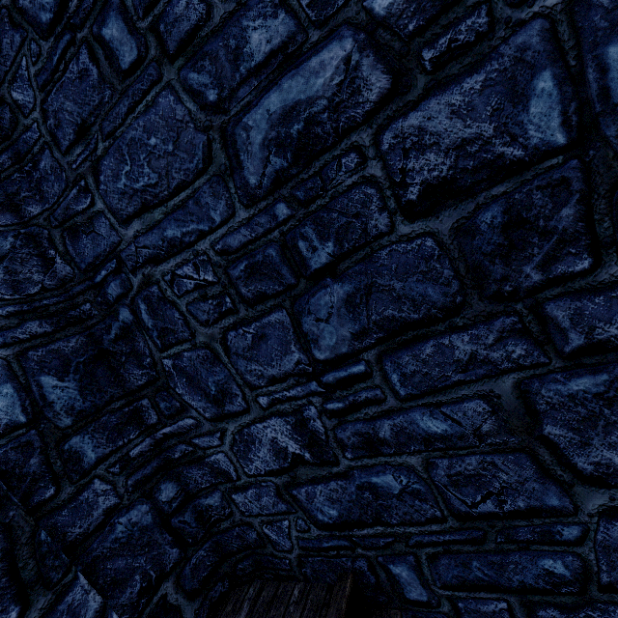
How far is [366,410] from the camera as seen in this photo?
2.36m

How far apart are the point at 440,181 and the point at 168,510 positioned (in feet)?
12.7

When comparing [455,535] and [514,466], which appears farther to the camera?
[455,535]

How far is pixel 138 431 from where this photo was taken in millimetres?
3205

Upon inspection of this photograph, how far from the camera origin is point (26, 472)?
2475 mm

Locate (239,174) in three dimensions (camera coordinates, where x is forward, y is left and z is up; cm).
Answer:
(218, 49, 95)

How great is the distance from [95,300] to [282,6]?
2916 millimetres

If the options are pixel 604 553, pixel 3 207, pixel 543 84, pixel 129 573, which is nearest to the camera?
pixel 543 84

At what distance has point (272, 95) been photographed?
195cm

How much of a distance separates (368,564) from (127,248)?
3.60m

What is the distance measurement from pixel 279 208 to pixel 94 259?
6.76ft

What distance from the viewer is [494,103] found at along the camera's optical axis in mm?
1566

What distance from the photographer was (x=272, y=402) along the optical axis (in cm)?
268

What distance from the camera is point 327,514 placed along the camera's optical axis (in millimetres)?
2824

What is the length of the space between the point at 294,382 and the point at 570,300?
1.88m

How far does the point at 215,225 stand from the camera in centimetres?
238

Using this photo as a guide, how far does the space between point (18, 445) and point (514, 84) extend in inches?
163

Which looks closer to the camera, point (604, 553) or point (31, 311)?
point (604, 553)

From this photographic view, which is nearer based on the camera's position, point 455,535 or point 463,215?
point 463,215

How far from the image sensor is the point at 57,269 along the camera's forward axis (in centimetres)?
308

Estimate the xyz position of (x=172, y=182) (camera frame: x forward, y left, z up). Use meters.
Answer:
(2.41, 1.06, 0.98)

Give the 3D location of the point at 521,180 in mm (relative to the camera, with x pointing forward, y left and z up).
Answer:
(1615, -1113, 674)

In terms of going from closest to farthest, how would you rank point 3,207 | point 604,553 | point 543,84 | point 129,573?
point 543,84 → point 604,553 → point 129,573 → point 3,207
